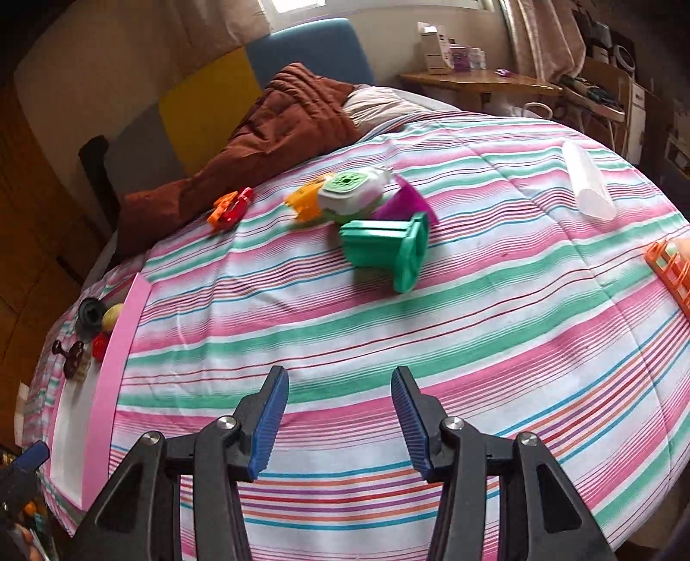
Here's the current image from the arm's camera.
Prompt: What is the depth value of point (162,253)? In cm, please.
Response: 35.3cm

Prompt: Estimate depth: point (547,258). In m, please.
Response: 0.157m

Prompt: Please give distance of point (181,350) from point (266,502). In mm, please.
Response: 158mm

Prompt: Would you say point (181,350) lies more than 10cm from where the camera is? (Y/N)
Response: Y

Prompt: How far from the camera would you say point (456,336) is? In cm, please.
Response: 15.0cm

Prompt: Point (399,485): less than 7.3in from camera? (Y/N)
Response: Y

